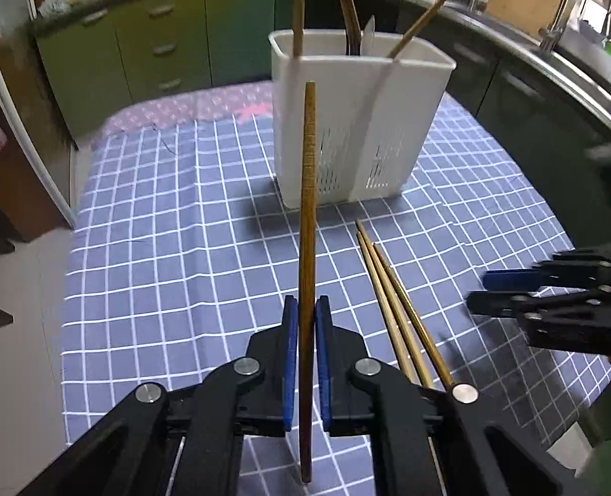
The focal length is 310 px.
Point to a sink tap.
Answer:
(558,14)

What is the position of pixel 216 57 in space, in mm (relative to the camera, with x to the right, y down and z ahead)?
(-499, -1050, 1452)

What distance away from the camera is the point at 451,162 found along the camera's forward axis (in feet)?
1.225

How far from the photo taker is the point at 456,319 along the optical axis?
253 millimetres

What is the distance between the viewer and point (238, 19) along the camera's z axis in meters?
1.316

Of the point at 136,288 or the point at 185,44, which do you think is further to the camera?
the point at 185,44

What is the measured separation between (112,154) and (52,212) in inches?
42.49

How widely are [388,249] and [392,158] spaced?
86 millimetres

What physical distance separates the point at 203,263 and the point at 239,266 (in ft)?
0.109

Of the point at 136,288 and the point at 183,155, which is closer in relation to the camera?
the point at 136,288

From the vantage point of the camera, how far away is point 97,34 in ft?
3.160

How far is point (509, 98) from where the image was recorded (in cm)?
65.2

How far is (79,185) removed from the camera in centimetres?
124.7

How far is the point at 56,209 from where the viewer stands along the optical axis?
1027 mm

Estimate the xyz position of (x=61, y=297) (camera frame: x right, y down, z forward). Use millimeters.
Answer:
(-953, 209, 939)

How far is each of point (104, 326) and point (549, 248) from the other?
1.615ft

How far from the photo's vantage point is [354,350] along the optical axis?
3.60 inches

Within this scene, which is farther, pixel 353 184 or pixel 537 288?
pixel 353 184
